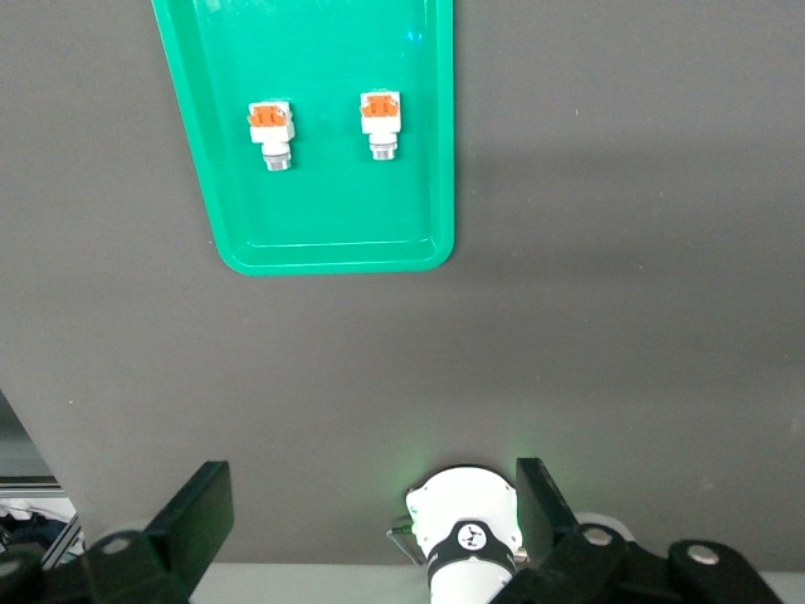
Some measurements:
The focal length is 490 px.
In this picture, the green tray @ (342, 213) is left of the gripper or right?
left
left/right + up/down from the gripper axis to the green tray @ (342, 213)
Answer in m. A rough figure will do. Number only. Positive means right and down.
(-0.06, -0.13)
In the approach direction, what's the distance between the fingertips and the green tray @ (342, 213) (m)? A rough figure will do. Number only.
0.40
